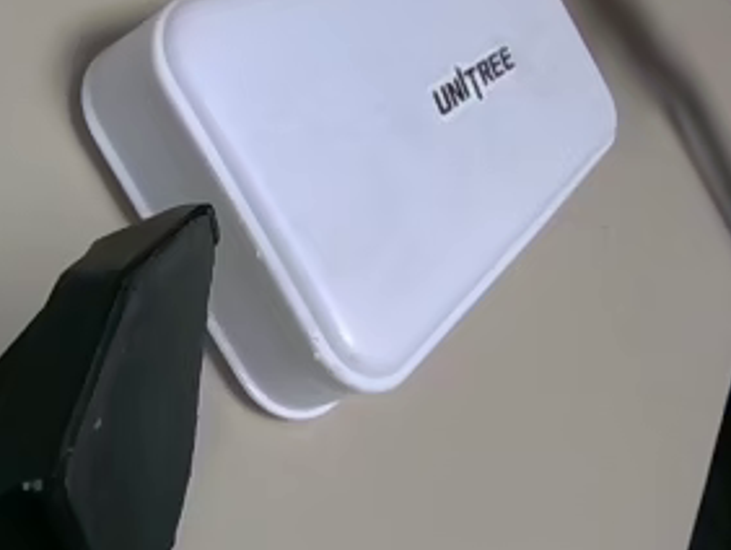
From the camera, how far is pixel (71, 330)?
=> 3.8 inches
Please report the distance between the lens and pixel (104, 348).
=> 3.7 inches
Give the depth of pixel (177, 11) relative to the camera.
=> 7.9 inches
